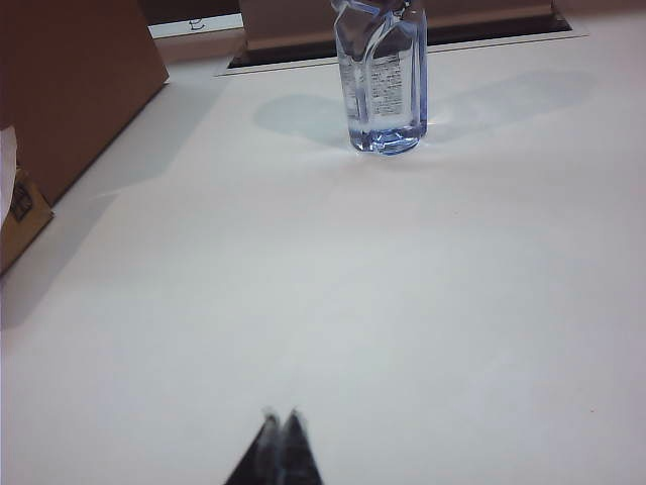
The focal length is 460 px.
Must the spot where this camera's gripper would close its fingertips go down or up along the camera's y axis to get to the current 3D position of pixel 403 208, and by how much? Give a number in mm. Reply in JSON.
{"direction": "up", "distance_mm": 59}

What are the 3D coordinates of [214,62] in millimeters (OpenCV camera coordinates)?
(-140, -219, 565)

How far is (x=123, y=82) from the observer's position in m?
0.457

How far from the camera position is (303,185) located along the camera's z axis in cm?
34.2

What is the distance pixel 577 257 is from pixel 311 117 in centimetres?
25.7

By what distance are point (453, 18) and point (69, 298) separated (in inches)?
19.73

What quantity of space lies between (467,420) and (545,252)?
112 millimetres

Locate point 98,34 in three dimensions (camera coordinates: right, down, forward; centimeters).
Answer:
(-21.0, -18.8, 42.1)

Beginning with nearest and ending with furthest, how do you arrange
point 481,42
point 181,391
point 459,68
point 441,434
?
point 441,434
point 181,391
point 459,68
point 481,42

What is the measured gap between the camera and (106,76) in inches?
17.01

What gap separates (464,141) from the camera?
1.149 ft

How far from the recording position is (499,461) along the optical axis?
0.182 metres

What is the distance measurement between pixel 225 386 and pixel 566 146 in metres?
0.277

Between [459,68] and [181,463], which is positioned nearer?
[181,463]

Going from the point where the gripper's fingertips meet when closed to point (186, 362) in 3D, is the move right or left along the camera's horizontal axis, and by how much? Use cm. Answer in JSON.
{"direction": "left", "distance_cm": 6.5}

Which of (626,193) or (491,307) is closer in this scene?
(491,307)

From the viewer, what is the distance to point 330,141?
382 millimetres

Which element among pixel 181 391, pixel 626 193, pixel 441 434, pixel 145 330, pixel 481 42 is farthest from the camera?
pixel 481 42

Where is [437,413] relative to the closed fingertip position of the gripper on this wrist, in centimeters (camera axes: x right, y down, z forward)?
(5.6, 3.7, 10.4)

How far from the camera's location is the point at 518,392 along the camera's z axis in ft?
0.659

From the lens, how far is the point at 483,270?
0.255m

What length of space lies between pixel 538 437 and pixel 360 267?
0.125 meters

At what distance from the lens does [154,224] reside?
1.097ft

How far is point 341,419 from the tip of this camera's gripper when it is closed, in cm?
11.7

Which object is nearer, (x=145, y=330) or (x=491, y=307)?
(x=491, y=307)

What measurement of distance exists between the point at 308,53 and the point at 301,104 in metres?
0.133

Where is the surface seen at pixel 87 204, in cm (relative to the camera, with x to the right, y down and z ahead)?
(-19.3, -2.9, 36.9)
